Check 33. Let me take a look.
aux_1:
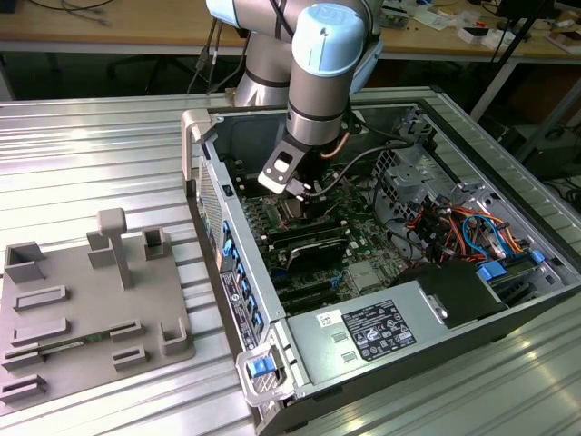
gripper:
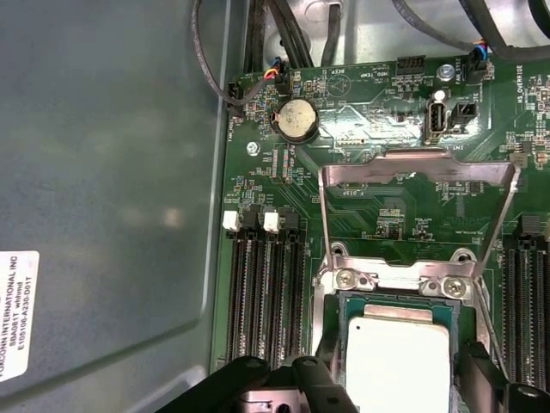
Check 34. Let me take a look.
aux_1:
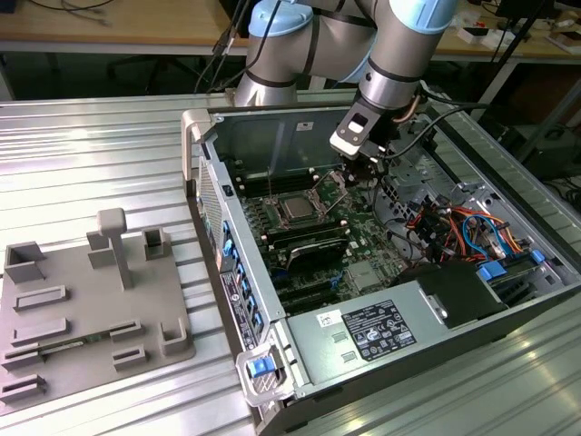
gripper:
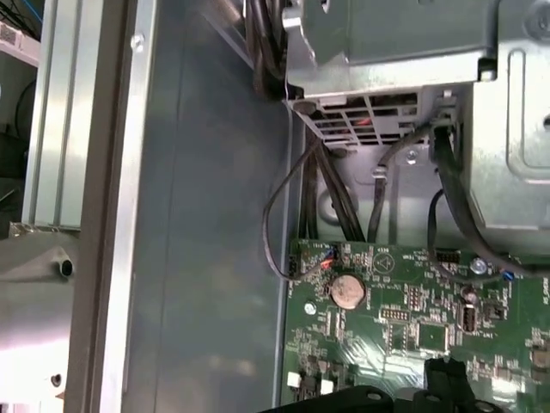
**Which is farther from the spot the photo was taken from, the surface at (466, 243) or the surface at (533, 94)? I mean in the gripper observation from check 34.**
surface at (466, 243)

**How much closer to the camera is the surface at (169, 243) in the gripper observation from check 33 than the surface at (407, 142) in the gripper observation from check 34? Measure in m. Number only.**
0.040

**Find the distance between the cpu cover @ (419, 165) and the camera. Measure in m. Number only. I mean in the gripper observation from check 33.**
0.142

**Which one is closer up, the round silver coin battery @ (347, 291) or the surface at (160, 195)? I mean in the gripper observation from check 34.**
surface at (160, 195)

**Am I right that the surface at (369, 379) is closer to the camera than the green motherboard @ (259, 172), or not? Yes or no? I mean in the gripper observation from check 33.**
Yes

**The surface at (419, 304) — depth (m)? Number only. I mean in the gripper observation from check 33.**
0.146

